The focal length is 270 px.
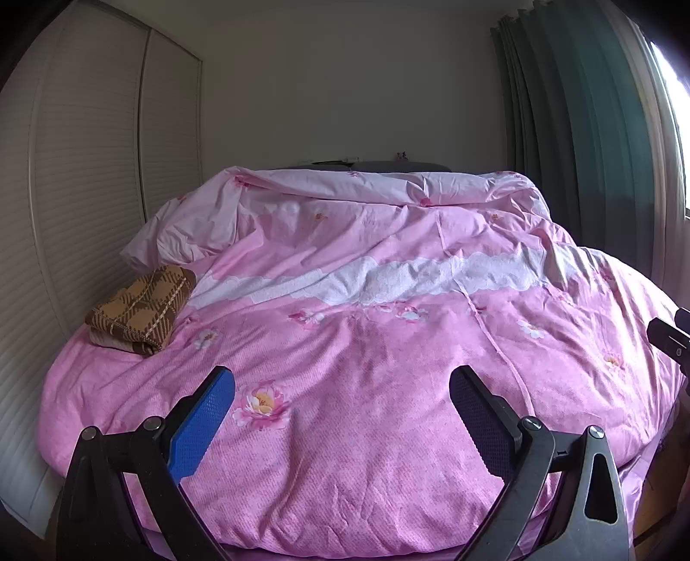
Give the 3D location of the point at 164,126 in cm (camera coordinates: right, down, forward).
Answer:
(-134.0, -126.9, 139.2)

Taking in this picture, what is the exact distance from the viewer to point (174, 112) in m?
1.45

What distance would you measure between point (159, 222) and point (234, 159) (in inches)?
71.87

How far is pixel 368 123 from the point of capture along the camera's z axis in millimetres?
2051

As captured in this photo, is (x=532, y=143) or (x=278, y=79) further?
(x=278, y=79)

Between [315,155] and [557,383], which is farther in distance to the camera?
[315,155]

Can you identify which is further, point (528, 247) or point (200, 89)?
point (200, 89)

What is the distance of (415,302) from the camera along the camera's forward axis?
1.741 ft

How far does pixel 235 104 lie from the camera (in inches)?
74.17

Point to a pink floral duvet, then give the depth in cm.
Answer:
(388, 345), 40.7 cm

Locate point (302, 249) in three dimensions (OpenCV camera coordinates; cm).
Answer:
(-10.5, -11.9, 71.7)

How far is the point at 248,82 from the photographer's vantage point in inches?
70.80

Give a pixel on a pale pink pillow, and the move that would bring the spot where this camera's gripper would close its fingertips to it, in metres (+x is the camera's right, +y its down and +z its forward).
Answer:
(190,233), offset (-0.457, -0.216, 0.572)

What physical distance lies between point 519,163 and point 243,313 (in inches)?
98.84

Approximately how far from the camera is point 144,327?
0.41 meters

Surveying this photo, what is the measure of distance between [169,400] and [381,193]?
2.476ft

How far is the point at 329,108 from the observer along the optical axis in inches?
78.10

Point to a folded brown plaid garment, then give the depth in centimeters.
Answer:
[140, 311], 43.7 centimeters

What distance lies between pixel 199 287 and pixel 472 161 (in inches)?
103.15

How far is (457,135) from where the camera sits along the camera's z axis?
2.06m
